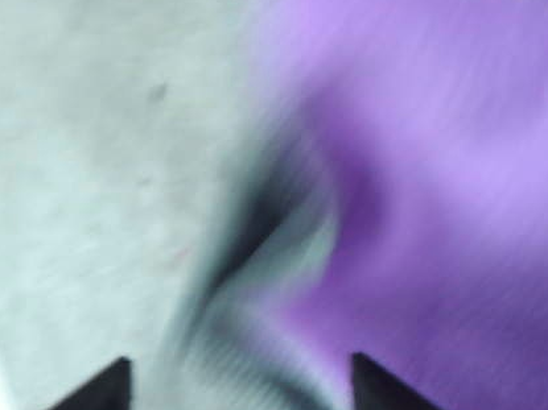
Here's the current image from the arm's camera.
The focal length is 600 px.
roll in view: No.
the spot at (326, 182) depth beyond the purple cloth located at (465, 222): 41 millimetres.
